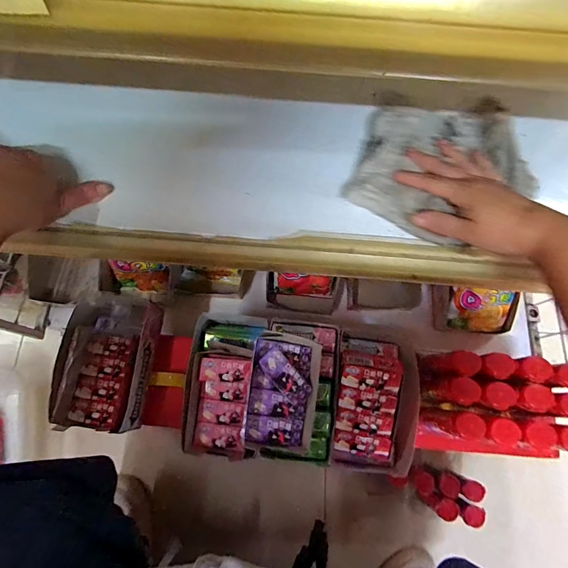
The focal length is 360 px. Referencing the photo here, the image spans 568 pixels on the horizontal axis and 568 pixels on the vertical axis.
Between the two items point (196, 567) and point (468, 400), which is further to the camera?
point (468, 400)

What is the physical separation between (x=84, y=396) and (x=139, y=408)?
0.068 meters

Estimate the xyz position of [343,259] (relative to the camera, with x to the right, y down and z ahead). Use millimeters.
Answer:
(60, -25, 367)

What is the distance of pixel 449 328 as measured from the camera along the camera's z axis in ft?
1.971

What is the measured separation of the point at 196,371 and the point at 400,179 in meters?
0.313

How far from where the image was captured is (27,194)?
30.7 cm

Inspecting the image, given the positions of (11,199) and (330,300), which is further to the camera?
(330,300)

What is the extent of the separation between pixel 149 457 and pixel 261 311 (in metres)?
0.351

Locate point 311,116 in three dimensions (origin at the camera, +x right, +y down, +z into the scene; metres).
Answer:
(0.031, -0.188, 0.408)

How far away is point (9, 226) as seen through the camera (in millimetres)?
294

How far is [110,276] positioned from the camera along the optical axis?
574 mm

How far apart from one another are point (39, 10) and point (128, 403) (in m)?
0.393

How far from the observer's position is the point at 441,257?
0.361 metres

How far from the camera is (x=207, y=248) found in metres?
0.366

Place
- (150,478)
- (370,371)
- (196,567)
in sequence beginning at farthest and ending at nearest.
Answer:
1. (150,478)
2. (370,371)
3. (196,567)

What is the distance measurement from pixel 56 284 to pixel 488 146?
64.4cm

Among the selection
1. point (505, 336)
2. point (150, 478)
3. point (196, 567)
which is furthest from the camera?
point (150, 478)

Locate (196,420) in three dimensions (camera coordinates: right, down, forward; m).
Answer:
(-0.107, 0.166, 0.441)

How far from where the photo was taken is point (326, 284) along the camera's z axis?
581 mm

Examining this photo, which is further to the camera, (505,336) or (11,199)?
(505,336)

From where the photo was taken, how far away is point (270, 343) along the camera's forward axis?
0.421 m

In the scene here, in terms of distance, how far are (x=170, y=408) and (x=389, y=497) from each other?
0.429m

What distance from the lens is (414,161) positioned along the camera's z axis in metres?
0.366
